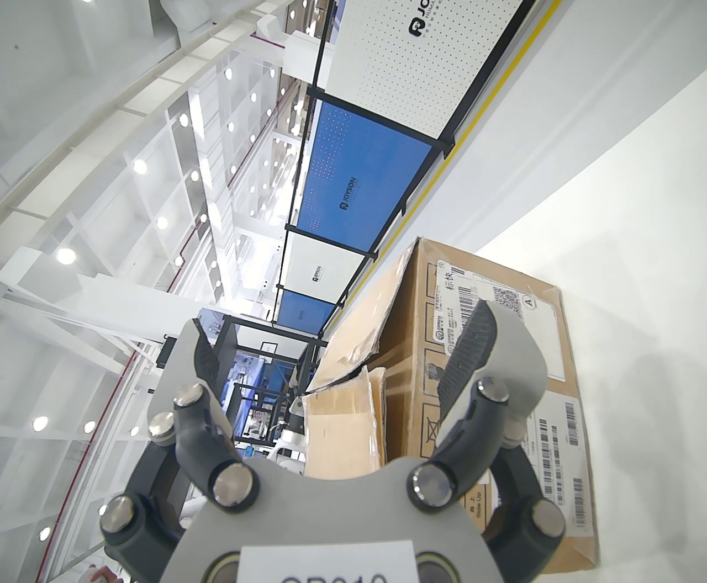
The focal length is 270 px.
**Question:** In this picture, how far from the camera is the surface at (x=402, y=198) in feet? Round it.
**Answer:** roughly 8 ft

**Question:** Find how much deeper the surface at (x=296, y=212) is than the surface at (x=370, y=133) in this image. Measure in feet. Round it.
**Answer:** roughly 3 ft

**Question:** Report the depth difference of the surface at (x=485, y=64) with respect to the surface at (x=603, y=503). Measure in feet. Round it.
**Answer:** roughly 5 ft

